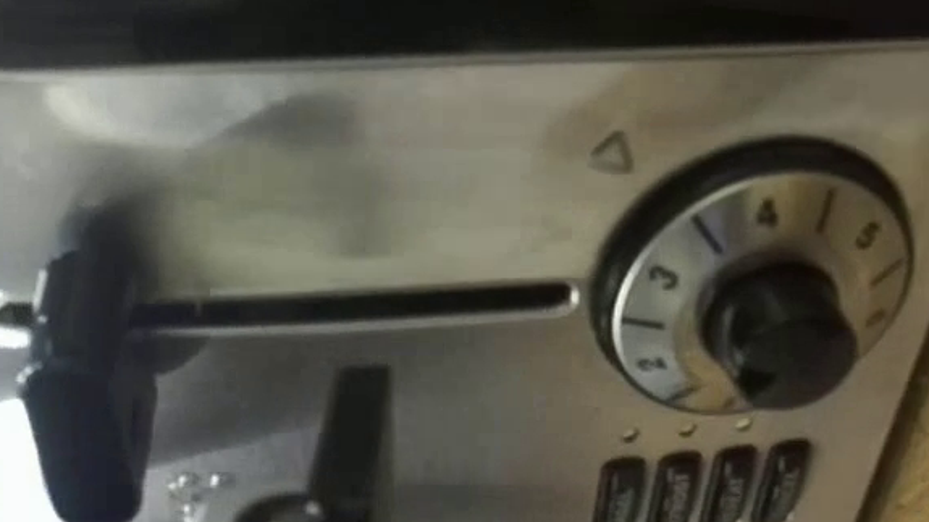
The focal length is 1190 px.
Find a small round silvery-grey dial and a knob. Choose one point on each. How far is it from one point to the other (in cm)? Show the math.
Small round silvery-grey dial: pixel (756, 267), depth ≈ 17.0 cm
Knob: pixel (777, 335), depth ≈ 16.6 cm
Offset in the image plane ≈ 1.0 cm
Depth offset = 17.0 - 16.6 = 0.4 cm
Distance = √(offset in the image plane² + depth offset²) = √(1.0² + 0.4²) = 1.1 cm
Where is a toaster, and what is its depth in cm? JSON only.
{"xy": [490, 12], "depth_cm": 14.8}
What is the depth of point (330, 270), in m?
0.167
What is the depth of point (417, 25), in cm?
14.7
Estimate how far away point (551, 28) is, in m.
0.150
